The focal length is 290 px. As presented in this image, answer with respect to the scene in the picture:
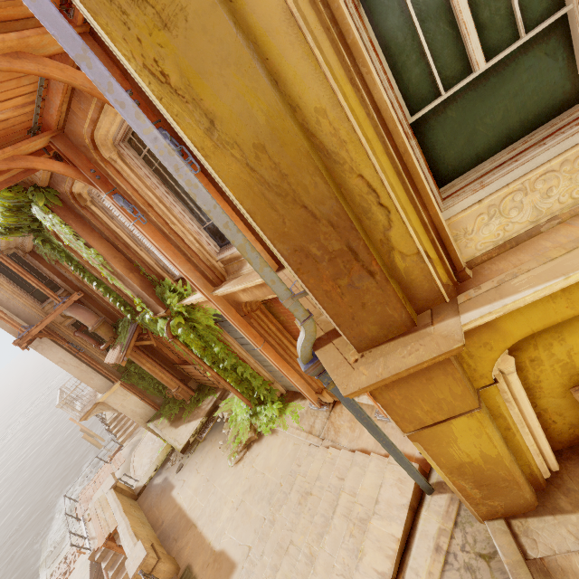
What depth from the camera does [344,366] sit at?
91.9 inches

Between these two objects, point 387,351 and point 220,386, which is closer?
point 387,351

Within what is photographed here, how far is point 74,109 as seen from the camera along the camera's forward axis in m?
4.56

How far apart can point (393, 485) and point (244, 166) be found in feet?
15.8

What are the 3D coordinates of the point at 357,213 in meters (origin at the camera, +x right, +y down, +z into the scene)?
(0.44, -0.49, 1.87)

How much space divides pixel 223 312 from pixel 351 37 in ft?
18.9

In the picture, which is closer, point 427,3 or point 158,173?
point 427,3

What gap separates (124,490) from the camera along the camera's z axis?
10297 millimetres

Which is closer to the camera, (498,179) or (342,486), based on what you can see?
(498,179)

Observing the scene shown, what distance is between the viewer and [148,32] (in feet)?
4.45

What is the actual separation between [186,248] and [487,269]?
5314mm

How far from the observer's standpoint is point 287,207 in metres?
1.76

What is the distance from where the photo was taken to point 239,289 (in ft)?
19.9

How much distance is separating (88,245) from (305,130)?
24.7 feet

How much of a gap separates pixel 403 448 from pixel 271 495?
11.8 feet

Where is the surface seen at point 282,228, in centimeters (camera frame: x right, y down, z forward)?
(-4, -38, 182)

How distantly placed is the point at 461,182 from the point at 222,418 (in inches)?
442

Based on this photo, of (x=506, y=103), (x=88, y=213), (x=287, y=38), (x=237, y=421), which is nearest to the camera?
(x=287, y=38)

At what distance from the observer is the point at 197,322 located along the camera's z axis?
26.8ft

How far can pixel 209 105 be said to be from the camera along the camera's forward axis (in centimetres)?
150

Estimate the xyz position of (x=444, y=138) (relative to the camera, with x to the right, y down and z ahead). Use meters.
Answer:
(1.09, -1.06, 2.04)

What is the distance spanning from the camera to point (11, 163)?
14.9ft

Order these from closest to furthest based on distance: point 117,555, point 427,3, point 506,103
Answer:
point 427,3 → point 506,103 → point 117,555
